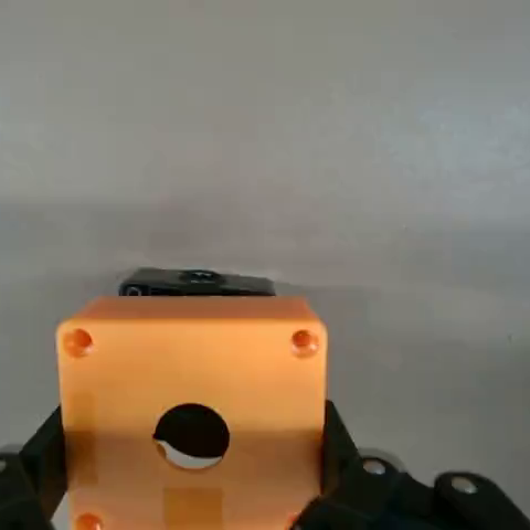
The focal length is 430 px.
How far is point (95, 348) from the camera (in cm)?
12.0
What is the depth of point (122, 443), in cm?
12.3
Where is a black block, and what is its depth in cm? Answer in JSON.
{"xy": [197, 283], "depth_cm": 19.5}
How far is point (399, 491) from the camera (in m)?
0.093
